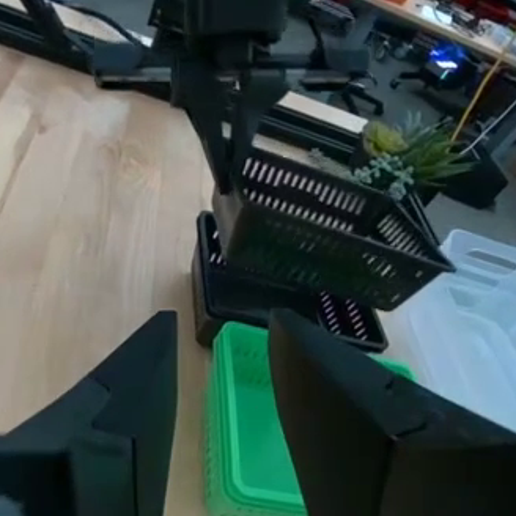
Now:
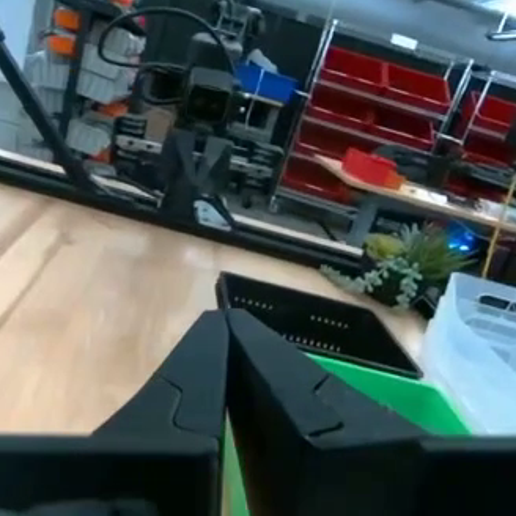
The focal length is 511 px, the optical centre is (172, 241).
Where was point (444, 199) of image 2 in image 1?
[449, 18]
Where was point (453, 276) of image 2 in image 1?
[451, 233]
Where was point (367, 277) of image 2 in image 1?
[357, 174]
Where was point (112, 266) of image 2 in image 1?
[91, 163]
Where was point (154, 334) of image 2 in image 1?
[136, 263]
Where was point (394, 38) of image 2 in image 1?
out of view
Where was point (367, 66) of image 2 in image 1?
out of view
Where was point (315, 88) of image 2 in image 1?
out of view
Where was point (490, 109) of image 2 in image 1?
out of view
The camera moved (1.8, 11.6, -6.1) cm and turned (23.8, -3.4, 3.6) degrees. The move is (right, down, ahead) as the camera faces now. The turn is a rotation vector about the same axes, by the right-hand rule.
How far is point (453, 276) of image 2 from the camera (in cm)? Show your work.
Match in image 1: (451, 233)
Lens distortion: small
With the camera's turn undone = (451, 233) rotated by (-23.8, 3.4, -3.6) degrees = (522, 439)
Disparity in y = 439 − 276 = 163 px
Pixels from centre = 439 − 241 = 198 px
Depth = (focal length × move down − pixels from centre × move ahead) / disparity = (511 × 11.6 − 198 × (-6.1)) / 163 = (5927.6 − (-1207.8)) / 163 = 7135.4 / 163 = 43.8 cm
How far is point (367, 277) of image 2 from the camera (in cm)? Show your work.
Match in image 1: (357, 174)
Lens distortion: small
With the camera's turn undone = (357, 174) rotated by (-23.8, 3.4, -3.6) degrees = (400, 378)
Disparity in y = 378 − 277 = 101 px
Pixels from centre = 378 − 241 = 137 px
Depth = (focal length × move down − pixels from centre × move ahead) / disparity = (511 × 11.6 − 137 × (-6.1)) / 101 = (5927.6 − (-835.7)) / 101 = 6763.3 / 101 = 67.0 cm
